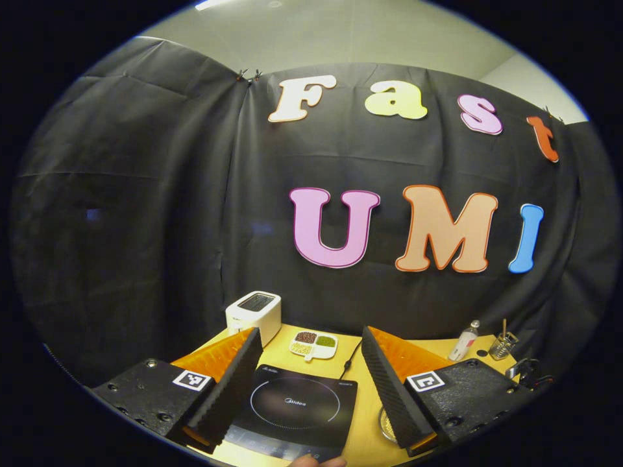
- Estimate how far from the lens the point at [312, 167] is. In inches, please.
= 27.8
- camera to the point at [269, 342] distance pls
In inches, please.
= 24.4
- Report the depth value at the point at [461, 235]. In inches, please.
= 20.7
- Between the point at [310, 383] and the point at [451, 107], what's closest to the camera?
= point at [310, 383]
